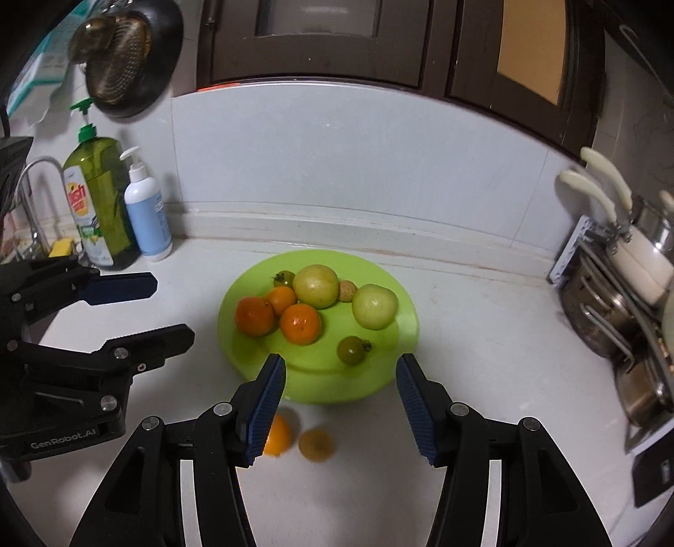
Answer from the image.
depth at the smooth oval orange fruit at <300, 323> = 9.7 in
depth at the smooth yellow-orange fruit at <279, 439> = 6.7 in
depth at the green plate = 9.0 in
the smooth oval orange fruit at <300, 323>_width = 1.6 in
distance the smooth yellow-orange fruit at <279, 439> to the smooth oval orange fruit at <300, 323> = 4.4 in
